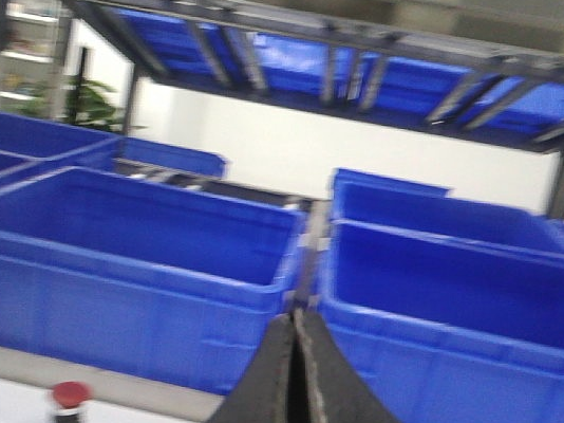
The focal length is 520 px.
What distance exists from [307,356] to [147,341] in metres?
0.565

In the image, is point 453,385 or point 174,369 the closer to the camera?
point 453,385

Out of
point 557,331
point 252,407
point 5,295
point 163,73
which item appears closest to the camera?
point 252,407

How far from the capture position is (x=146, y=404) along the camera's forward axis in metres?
0.626

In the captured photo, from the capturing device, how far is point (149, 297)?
0.601m

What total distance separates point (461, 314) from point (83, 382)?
0.598 metres

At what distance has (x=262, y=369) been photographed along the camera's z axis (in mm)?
89

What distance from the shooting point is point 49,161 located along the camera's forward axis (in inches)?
36.06

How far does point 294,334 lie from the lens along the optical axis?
4.02 inches

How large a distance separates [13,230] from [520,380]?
0.693 m

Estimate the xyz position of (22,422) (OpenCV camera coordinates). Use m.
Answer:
(-0.276, 0.224, 0.560)

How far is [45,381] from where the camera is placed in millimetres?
633

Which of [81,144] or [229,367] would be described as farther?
[81,144]

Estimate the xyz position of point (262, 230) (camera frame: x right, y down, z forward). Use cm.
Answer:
(-3.3, 3.1, 87.8)

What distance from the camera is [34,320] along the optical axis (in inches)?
24.77

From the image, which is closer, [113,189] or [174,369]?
[174,369]

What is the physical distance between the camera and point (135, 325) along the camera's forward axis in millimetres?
614

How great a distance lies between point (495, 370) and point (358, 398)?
0.558m

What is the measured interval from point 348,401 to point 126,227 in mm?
871

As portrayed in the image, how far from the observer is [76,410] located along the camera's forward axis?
0.491 metres

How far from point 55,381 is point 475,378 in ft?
1.607

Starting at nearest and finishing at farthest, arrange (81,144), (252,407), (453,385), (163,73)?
(252,407) → (453,385) → (81,144) → (163,73)

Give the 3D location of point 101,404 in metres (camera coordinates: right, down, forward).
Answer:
(-0.212, 0.227, 0.618)
